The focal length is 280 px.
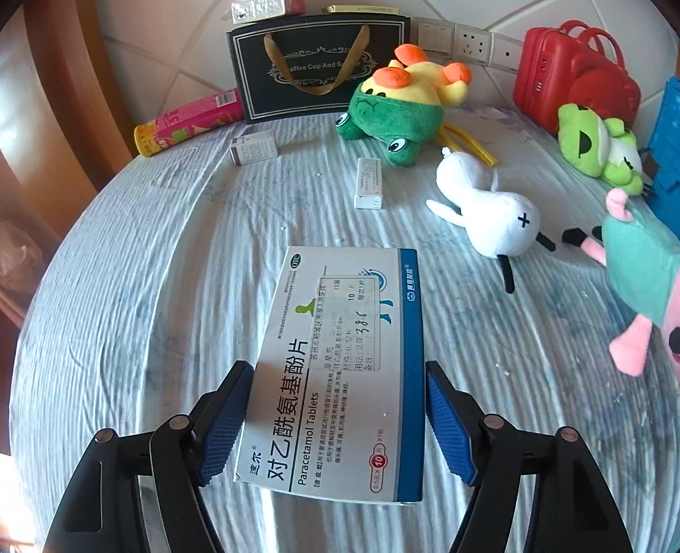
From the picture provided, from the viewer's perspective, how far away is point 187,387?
0.174 m

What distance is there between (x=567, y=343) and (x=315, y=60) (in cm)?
47.5

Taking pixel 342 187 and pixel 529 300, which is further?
pixel 342 187

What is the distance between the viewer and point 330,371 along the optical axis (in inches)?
4.04

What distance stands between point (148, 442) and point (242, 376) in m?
0.045

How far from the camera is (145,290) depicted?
0.226 m

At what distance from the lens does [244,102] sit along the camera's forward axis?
0.383 metres

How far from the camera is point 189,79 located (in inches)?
16.59

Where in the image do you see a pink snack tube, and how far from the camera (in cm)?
(187, 124), 38.1 cm

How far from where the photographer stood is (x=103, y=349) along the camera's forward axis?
0.190 metres

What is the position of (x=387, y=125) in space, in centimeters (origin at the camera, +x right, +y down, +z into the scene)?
(5.4, -17.3, 28.5)

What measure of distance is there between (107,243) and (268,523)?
36.0 cm

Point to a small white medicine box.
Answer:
(369,183)

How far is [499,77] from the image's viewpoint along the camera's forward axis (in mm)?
423

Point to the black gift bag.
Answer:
[320,64]

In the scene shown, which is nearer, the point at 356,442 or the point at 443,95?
the point at 356,442

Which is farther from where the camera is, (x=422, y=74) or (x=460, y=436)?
(x=422, y=74)

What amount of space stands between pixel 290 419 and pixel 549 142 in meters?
0.594

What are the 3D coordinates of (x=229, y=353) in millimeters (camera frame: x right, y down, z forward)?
(-81, 55, 190)

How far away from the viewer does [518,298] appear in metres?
0.203

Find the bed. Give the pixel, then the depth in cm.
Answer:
(160, 261), 24.6 cm
